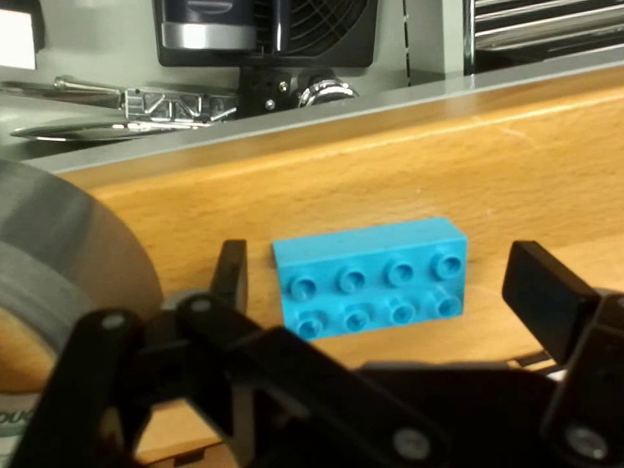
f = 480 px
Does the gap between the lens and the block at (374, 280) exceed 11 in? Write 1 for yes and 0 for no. 0
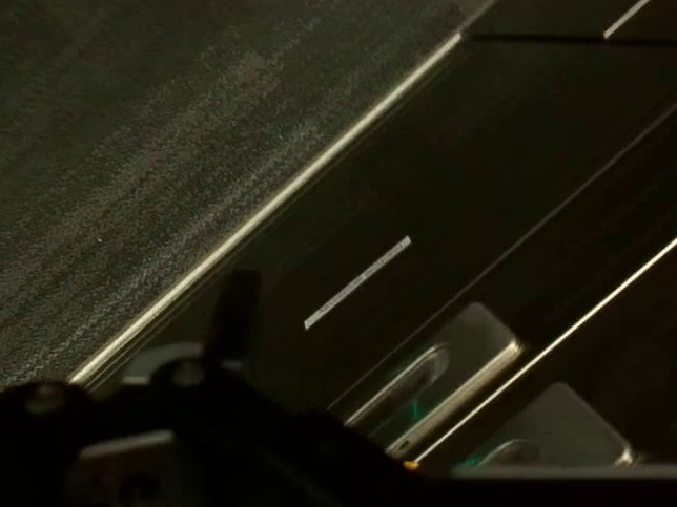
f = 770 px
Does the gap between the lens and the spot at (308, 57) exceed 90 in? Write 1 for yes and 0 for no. 0
